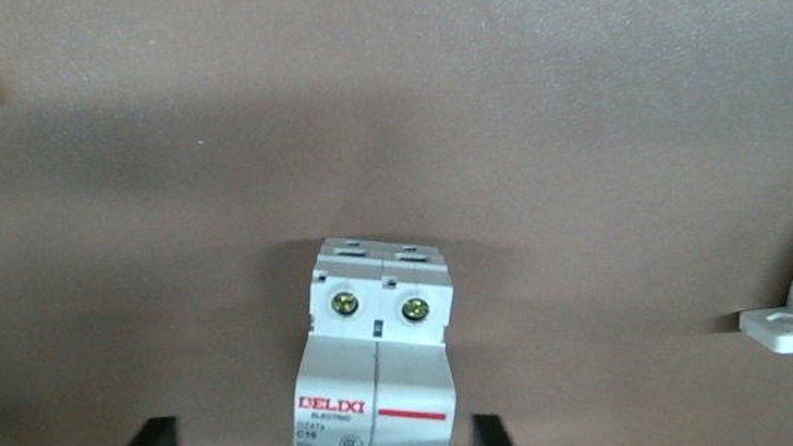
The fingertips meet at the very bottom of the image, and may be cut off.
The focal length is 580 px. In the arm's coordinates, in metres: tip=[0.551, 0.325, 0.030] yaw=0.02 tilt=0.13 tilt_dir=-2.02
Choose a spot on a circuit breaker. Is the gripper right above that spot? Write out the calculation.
Circuit breaker: at (374, 416)
Going straight down, the gripper lands at: (324, 433)
Error right in the image ≈ 0.015 m
Error up in the image ≈ 0.024 m
Image right, in the arm's axes = (cos(yaw), sin(yaw)) = (cos(0.02), sin(0.02)) = (1.000, 0.020)
Image up, in the arm's axes = (-sin(yaw), cos(yaw)) = (-0.020, 1.000)
Move = error right × image right + error up × image up = 0.015 × (1.000, 0.020) + 0.024 × (-0.020, 1.000) = (0.015, 0.024) m
Target = tip + move = (0.551, 0.325) + (0.015, 0.024) = (0.566, 0.349) m
Length of the move = √(0.015² + 0.024²) = 0.028 m
Lined up (within 0.02 m)? 0.028 ≥ 0.02, so no
